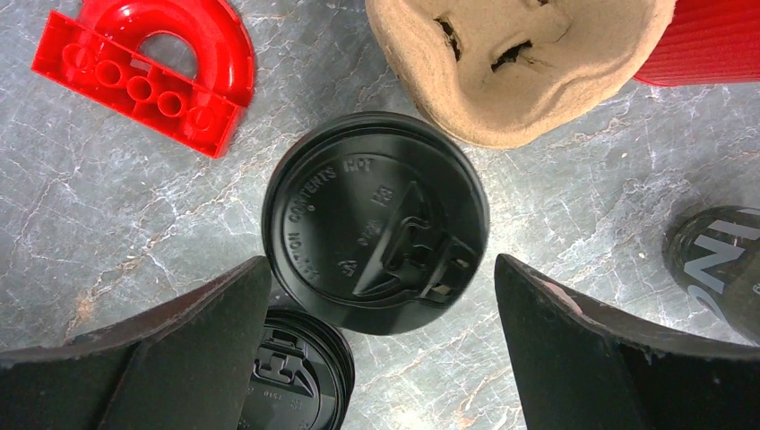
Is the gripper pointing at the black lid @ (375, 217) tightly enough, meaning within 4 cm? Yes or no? Yes
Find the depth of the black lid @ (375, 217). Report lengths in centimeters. 14.0
